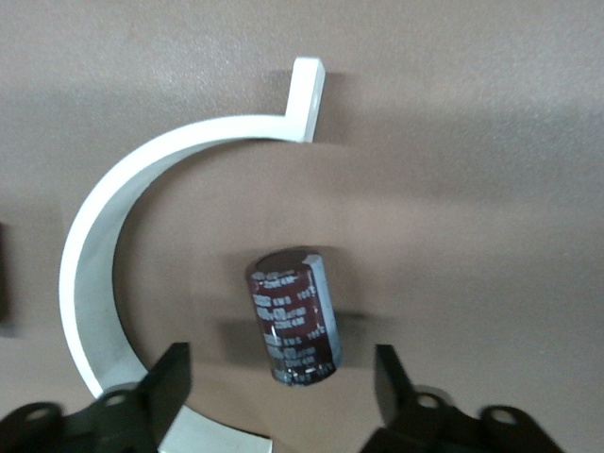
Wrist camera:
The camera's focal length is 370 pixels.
distance left right from fingers to the dark maroon cylindrical capacitor in centimetres?
Right: 0.7 centimetres
Is the curved white plastic clip sitting left or right of the fingertips?
Left
Estimate the distance from the camera to the dark maroon cylindrical capacitor. Use centimetres.
About 13.3 centimetres
